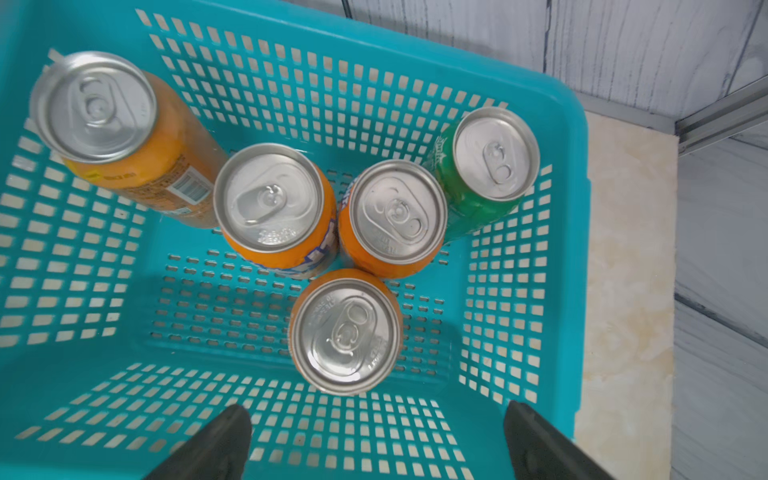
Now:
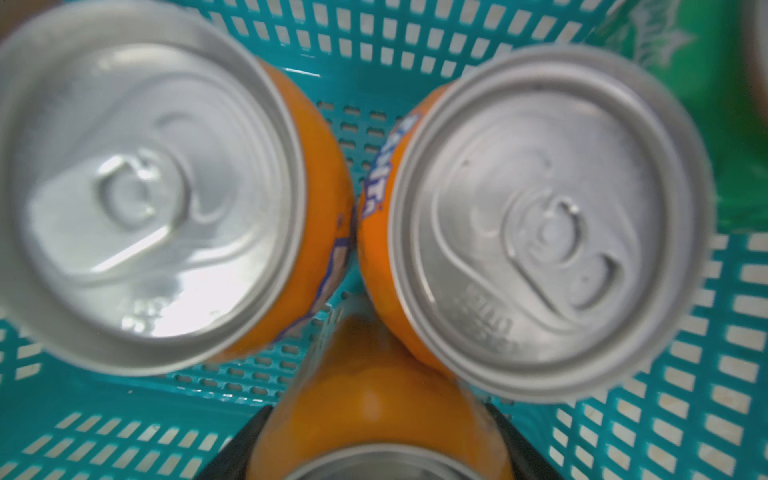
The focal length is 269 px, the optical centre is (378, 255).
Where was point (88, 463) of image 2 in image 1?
[153, 383]
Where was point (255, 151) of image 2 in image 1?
[309, 180]
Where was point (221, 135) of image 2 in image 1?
[298, 175]
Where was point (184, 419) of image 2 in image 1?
[213, 366]
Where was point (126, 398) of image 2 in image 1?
[168, 355]
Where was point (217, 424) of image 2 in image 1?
[236, 370]
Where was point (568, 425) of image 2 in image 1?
[468, 355]
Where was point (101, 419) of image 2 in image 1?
[154, 365]
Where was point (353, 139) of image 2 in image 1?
[334, 185]
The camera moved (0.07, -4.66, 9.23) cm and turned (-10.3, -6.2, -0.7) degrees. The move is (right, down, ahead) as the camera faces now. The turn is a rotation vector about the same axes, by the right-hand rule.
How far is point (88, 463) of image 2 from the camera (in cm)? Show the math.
Match in image 1: (153, 383)
Lens distortion: small, but non-square pixels can throw off triangulation
Estimated depth ≈ 12.9 cm
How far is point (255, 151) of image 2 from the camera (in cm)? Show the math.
Match in image 1: (309, 180)
Lens distortion: small
Corrected for the turn = (309, 180) rotated by (10.3, 6.2, 0.7) degrees = (337, 126)
Shift in x = 337 − 255 = 82 px
Pixels from centre = 337 − 378 = -41 px
Depth = (focal length × move right − pixels from centre × move ahead) ÷ shift = (269 × 0.07 − (-41) × 9.23) ÷ 82 = (18.83 − (-378.43)) ÷ 82 = 397.26 ÷ 82 = 4.8 cm
